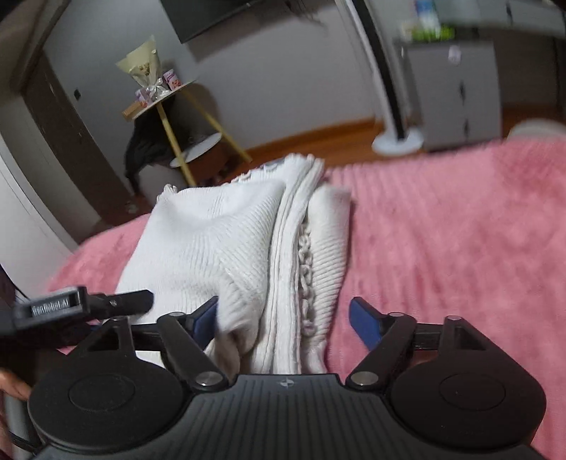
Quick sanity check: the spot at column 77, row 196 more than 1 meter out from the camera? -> yes
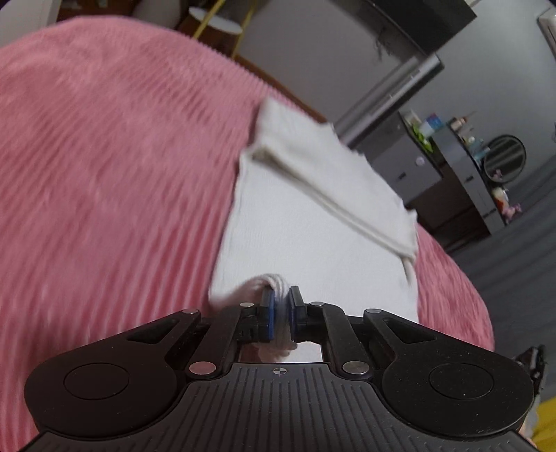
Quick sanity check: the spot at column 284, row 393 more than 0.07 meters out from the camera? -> no
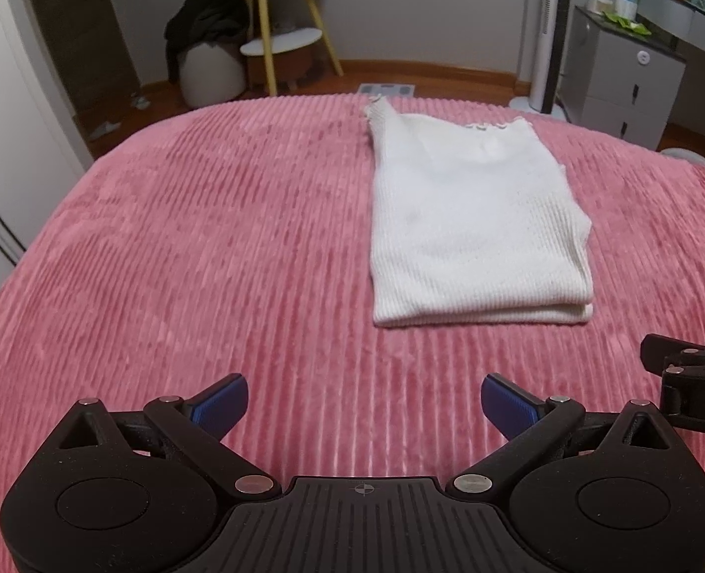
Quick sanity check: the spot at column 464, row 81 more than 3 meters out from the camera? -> no
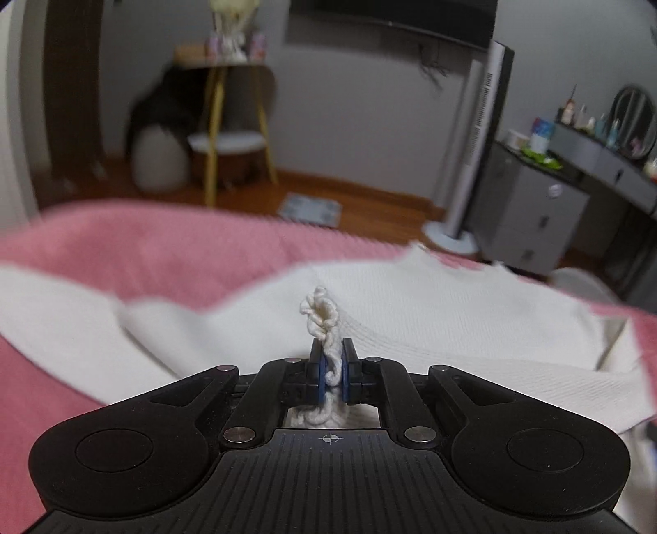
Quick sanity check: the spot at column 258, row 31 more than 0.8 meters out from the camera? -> yes
